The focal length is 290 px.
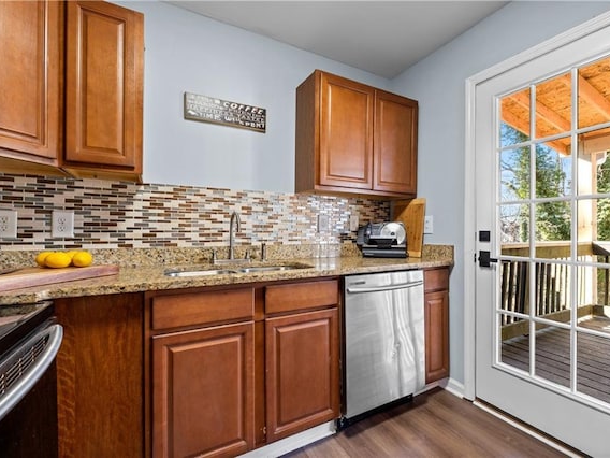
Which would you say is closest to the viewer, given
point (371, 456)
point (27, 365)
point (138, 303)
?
point (27, 365)

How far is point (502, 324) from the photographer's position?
1.71m

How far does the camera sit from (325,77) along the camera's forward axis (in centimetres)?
191

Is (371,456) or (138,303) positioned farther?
(371,456)

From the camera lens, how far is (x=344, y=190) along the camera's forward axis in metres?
2.02

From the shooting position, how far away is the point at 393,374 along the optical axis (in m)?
1.68

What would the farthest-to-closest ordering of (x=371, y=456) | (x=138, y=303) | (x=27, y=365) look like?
(x=371, y=456)
(x=138, y=303)
(x=27, y=365)

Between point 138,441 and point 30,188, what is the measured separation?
1264 mm

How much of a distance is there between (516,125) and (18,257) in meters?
2.71

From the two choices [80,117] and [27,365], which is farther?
[80,117]

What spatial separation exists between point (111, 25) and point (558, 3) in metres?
2.19

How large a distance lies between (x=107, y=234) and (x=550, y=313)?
2396mm

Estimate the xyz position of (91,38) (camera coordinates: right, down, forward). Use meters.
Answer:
(-0.92, -0.83, 1.31)

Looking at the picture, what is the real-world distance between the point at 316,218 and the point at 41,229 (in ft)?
5.15

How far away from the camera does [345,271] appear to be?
5.03 feet

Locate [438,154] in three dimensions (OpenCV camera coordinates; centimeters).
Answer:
(99, -55, 213)

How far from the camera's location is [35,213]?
58.3 inches

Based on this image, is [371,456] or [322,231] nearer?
[371,456]

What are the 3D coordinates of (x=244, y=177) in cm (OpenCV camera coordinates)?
(-40, -34, 198)

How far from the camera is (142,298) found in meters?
1.16

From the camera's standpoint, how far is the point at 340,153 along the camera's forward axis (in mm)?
1985

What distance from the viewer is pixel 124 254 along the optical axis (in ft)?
5.34

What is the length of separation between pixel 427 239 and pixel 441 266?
0.30 m
